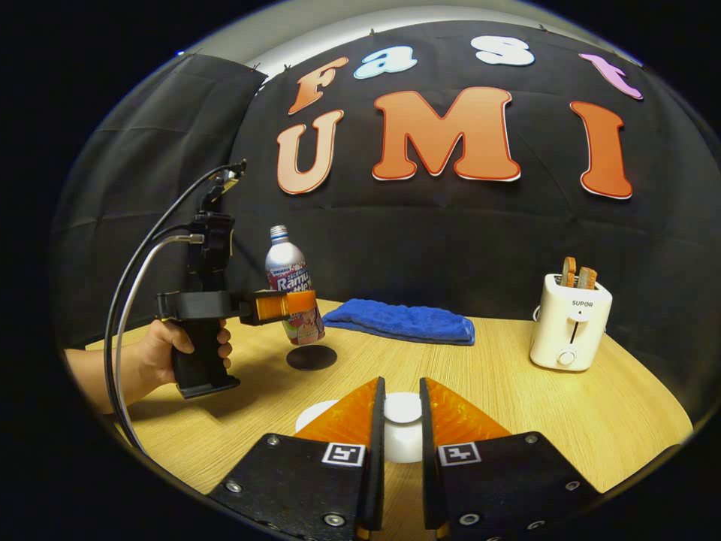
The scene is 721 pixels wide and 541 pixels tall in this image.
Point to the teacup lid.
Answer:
[402,410]

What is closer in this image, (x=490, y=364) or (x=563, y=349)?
(x=563, y=349)

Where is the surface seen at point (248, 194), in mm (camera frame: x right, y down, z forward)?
(-470, -345, 866)

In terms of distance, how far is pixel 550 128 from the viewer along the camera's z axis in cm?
31.6

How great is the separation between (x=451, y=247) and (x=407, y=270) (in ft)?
0.446

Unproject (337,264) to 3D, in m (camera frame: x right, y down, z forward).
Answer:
(-0.071, -0.019, 0.731)

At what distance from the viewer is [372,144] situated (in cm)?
57.0

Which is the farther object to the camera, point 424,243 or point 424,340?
point 424,243

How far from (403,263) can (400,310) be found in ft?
0.457

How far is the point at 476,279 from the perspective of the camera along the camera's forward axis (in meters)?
0.526

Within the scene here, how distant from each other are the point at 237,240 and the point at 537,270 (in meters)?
1.024

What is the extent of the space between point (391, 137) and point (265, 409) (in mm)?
701

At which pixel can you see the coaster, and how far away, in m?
(312, 358), 0.413 m

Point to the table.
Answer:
(592, 420)

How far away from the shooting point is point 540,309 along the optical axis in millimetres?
358

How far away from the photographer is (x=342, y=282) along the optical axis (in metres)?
0.738

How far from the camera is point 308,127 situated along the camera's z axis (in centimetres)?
66.5

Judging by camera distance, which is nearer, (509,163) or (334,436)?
(334,436)

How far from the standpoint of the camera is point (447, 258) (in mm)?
551

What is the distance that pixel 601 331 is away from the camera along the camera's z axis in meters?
0.219
